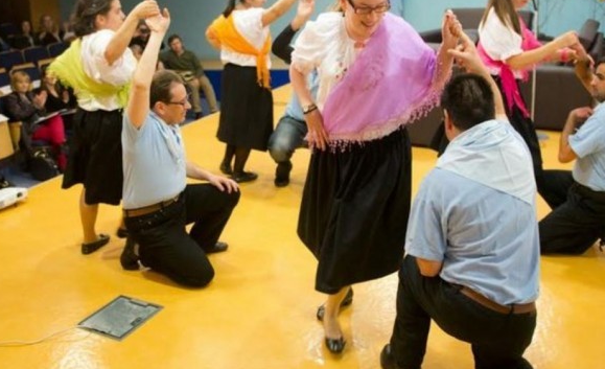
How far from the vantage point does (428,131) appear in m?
5.05

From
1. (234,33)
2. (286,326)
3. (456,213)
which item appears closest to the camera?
(456,213)

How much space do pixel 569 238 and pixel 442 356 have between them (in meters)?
1.12

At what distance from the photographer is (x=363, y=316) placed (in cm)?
273

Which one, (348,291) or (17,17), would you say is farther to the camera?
(17,17)

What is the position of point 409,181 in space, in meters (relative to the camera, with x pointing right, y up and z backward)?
(0.37, 0.01, -2.27)

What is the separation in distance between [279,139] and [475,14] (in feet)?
15.3

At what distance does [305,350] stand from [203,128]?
11.8 ft

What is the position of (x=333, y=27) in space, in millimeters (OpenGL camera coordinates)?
(103, 519, -2135)

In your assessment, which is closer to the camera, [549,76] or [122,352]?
[122,352]

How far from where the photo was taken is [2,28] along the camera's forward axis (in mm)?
9236

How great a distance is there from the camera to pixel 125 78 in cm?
303

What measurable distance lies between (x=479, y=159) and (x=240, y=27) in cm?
255

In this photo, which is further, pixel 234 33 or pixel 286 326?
pixel 234 33

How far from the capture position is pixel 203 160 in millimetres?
4865

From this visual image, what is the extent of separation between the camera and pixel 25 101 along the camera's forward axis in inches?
204

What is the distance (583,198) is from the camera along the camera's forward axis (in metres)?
3.09

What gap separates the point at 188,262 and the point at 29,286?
0.80 metres

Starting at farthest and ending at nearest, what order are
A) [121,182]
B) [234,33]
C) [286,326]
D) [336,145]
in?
[234,33] > [121,182] > [286,326] > [336,145]

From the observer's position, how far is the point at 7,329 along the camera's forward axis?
2.67 m

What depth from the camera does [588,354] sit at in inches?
96.9

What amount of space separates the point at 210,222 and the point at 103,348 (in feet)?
2.95

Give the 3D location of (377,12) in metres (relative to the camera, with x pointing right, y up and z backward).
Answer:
(0.23, 0.54, -2.01)
